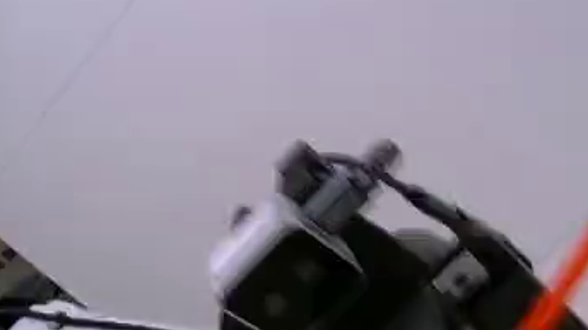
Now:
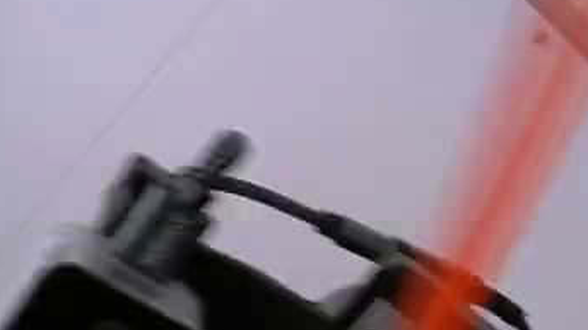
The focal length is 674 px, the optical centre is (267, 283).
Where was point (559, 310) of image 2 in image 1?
[559, 190]
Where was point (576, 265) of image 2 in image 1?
[578, 147]
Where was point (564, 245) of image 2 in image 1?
[568, 127]
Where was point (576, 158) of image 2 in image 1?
[585, 39]
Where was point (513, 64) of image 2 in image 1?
out of view
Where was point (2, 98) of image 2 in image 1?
out of view
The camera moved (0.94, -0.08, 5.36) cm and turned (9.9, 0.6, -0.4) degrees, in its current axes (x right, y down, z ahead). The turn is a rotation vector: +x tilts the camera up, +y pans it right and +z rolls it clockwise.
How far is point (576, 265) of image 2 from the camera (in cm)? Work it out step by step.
Same point in image 1: (578, 147)
Lens distortion: small
Corrected for the turn = (578, 147) rotated by (-9.9, -0.6, 0.4) degrees = (564, 268)
Parallax in x = 564 - 576 = -12 px
Pixels from centre = 564 - 267 = 297 px
Depth = (focal length × move right - pixels from centre × move ahead) / parallax = (674 × 0.94 - 297 × 5.36) / (-12) = (633.56 - 1591.92) / (-12) = -958.36 / (-12) = 79.9 cm
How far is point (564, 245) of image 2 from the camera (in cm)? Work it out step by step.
Same point in image 1: (568, 127)
Lens distortion: small
Corrected for the turn = (568, 127) rotated by (-9.9, -0.6, 0.4) degrees = (553, 249)
Parallax in x = 553 - 564 = -11 px
Pixels from centre = 553 - 267 = 286 px
Depth = (focal length × move right - pixels from centre × move ahead) / parallax = (674 × 0.94 - 286 × 5.36) / (-11) = (633.56 - 1532.96) / (-11) = -899.4 / (-11) = 81.8 cm
